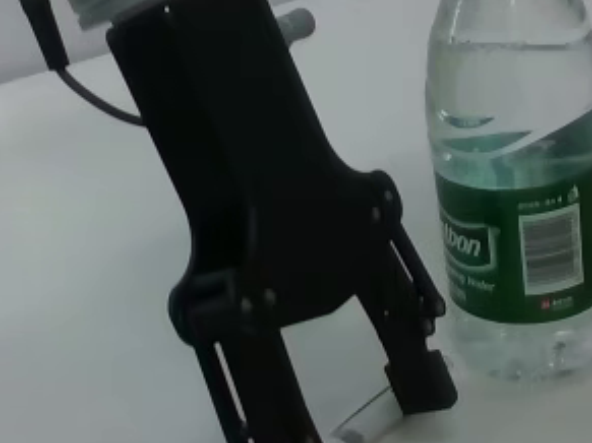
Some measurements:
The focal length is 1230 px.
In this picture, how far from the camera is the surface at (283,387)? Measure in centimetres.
34.8
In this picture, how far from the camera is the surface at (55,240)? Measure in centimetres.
62.5
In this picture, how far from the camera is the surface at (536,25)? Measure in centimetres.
39.5
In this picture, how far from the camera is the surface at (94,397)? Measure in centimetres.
49.1
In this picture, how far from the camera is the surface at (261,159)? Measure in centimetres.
34.0
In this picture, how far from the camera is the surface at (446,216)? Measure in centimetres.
43.5
